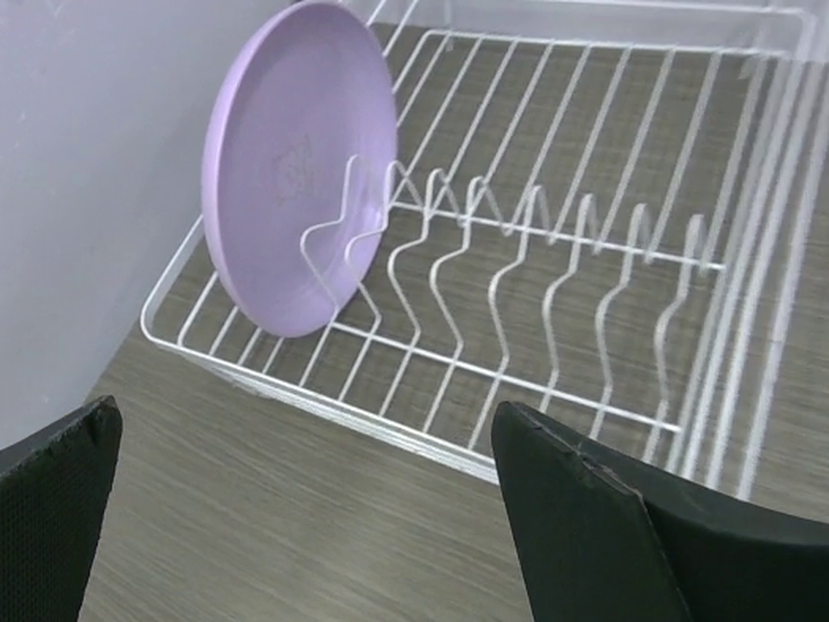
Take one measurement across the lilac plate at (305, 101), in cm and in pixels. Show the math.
True span ≈ 18.7 cm
Edges: (265, 330), (329, 1)
Span in pixels = sqrt((329 - 265)^2 + (330 - 1)^2) = 335 px
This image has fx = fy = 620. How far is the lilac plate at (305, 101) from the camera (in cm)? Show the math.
Distance = focal length * true span / span in pixels = 620 * 18.7 / 335 = 34.6 cm
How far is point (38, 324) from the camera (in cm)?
45.6
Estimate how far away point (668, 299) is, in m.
0.391
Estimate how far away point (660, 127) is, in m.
0.449
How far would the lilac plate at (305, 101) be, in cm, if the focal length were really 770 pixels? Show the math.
Distance = focal length * true span / span in pixels = 770 * 18.7 / 335 = 43.0 cm
